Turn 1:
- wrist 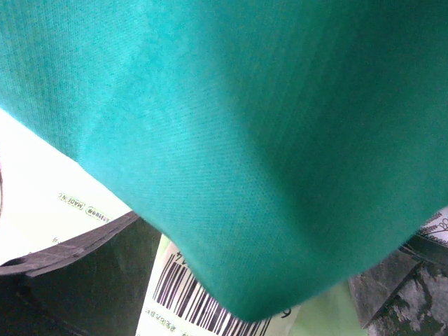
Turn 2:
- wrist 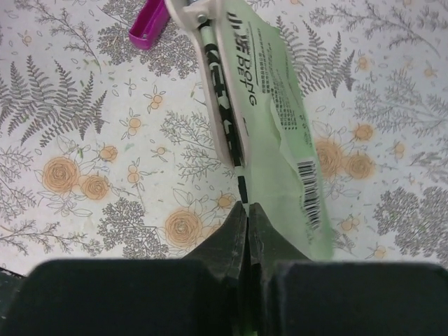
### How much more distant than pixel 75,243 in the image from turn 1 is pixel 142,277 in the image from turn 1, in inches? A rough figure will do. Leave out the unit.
1

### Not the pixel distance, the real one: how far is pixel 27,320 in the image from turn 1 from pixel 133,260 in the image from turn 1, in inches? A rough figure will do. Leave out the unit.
2

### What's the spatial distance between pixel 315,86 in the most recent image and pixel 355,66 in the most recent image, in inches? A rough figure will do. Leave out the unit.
2

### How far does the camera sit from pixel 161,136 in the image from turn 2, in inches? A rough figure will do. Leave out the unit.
13

